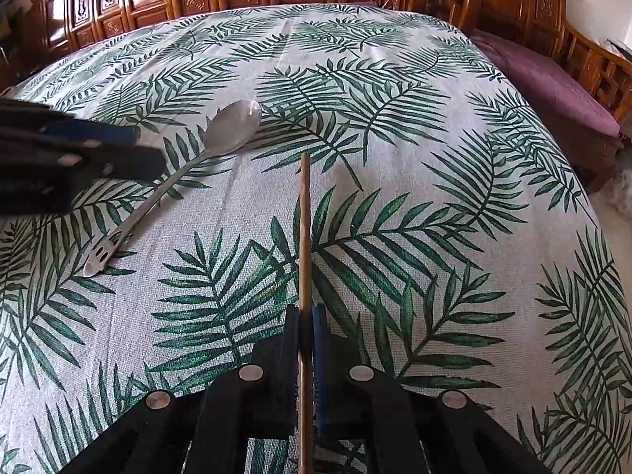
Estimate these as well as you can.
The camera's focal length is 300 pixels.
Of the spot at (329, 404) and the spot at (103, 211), the spot at (103, 211) is lower.
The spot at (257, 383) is 0.049 metres above the work surface.
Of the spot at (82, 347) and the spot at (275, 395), the spot at (82, 347) is lower.
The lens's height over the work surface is 0.129 metres.
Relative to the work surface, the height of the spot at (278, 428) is 0.053 metres.
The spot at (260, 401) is 0.049 metres above the work surface.
